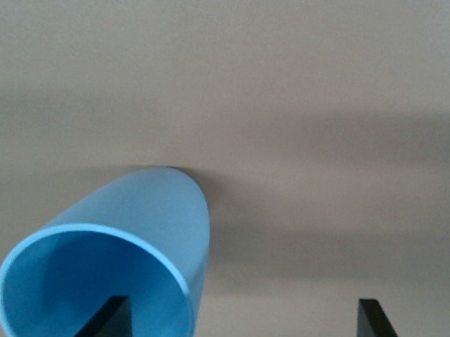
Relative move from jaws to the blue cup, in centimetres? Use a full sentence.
The displacement from the fingertips to the blue cup in the end-effector frame is 4.2cm left, 3.4cm up and 1.4cm back.

